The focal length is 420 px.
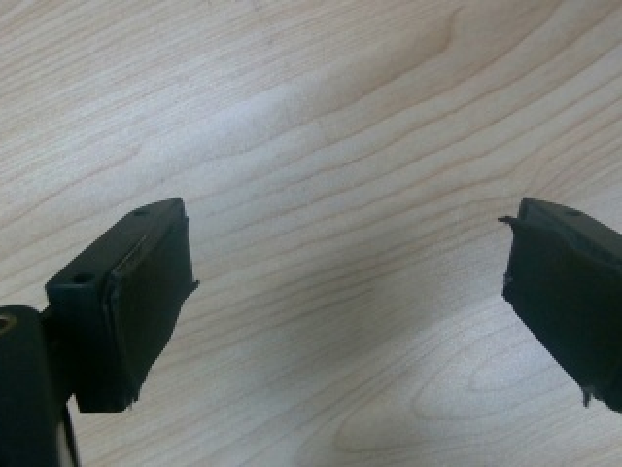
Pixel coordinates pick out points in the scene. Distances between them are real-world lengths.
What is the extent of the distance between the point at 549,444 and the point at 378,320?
0.071 meters

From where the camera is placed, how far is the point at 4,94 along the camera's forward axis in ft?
0.570

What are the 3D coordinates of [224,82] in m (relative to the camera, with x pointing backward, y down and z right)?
(-0.166, -0.059, -0.034)

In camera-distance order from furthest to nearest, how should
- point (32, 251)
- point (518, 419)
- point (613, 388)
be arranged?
point (32, 251) > point (518, 419) > point (613, 388)

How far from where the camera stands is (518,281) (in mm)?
100

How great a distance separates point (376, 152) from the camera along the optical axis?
15.8 centimetres

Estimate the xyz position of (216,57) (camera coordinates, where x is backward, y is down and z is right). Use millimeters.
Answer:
(-168, -70, -37)

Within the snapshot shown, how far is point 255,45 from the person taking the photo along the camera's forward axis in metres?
0.167

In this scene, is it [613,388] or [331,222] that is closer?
[613,388]

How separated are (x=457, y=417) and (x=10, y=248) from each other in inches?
7.05

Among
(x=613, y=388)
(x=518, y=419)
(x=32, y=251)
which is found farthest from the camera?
(x=32, y=251)

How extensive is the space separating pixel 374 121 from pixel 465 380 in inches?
3.91

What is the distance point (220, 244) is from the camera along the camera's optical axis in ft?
0.522

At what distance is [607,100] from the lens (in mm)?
153

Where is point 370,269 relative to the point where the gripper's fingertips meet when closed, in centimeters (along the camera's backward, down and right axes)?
(-4.2, 1.1, 0.9)

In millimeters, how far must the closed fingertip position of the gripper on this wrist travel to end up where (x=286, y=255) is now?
50

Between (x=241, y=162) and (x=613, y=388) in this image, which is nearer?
(x=613, y=388)

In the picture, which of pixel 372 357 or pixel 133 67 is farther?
pixel 133 67

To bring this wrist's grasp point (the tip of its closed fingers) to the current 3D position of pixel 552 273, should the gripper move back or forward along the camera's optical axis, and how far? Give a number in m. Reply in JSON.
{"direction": "back", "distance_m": 0.024}

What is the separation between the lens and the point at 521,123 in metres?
0.155

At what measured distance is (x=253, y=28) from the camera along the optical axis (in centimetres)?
16.8

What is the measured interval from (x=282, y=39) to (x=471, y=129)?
0.081 meters

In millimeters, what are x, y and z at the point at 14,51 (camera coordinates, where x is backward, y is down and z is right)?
(-175, -75, -122)

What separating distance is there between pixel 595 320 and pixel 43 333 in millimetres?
96

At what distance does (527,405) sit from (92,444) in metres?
0.156

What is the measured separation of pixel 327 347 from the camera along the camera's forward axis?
15.1 centimetres

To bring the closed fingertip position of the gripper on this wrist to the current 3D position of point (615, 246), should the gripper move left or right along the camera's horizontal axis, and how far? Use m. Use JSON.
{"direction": "right", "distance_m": 0.044}
